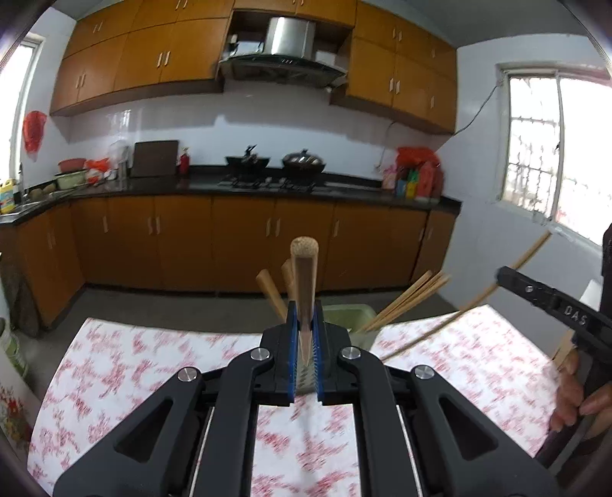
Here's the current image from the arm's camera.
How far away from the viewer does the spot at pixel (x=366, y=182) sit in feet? 6.5 feet
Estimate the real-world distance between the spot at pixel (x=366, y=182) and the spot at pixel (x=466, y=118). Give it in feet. 3.8 feet
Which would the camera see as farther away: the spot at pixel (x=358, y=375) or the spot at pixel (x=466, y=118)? the spot at pixel (x=466, y=118)
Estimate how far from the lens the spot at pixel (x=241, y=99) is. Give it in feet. 5.0 feet
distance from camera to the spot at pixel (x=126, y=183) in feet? 4.1 feet
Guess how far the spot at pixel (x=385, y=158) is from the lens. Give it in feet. 6.4 feet
